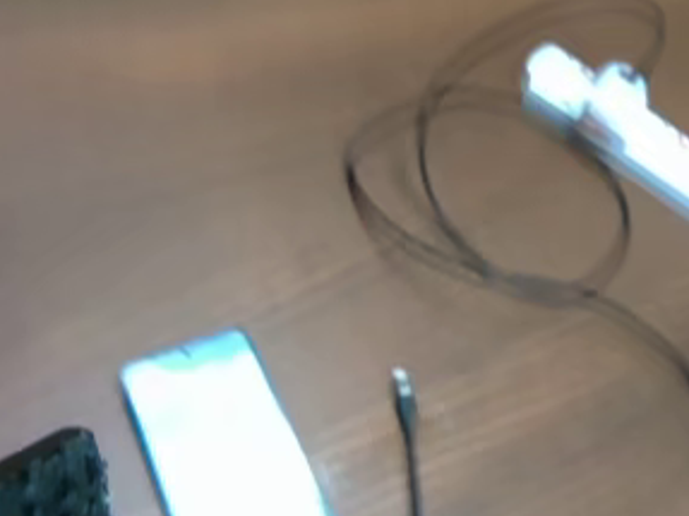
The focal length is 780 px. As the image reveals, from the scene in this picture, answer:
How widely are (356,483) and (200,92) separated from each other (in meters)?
0.31

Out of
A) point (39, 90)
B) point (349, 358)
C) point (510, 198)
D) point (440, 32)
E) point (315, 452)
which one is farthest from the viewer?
point (440, 32)

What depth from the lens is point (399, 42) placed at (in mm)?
692

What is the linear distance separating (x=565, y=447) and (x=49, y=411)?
31.0 centimetres

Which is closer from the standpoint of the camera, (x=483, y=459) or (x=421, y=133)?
(x=483, y=459)

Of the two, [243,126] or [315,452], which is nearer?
[315,452]

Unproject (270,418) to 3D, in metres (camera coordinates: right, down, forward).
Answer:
(-0.040, 0.092, 0.474)

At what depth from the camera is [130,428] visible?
0.47 metres

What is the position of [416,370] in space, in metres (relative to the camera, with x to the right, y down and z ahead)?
(0.049, 0.074, 0.521)

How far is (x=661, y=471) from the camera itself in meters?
0.52

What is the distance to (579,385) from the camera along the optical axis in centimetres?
54.2

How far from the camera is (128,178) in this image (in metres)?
0.55

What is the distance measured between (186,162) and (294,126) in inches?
3.48

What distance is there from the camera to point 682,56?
2.612ft

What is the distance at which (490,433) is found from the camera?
0.51 m

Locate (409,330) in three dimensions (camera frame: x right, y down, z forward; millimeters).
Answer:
(46, 48, 535)

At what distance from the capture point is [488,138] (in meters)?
0.65

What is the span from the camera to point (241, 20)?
658mm

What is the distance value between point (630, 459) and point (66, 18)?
0.52 meters

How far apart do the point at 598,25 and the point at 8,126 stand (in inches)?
22.14

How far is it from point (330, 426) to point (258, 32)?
13.27 inches

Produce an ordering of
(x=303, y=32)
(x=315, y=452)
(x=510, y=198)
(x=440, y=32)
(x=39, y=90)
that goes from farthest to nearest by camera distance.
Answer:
(x=440, y=32), (x=303, y=32), (x=510, y=198), (x=39, y=90), (x=315, y=452)
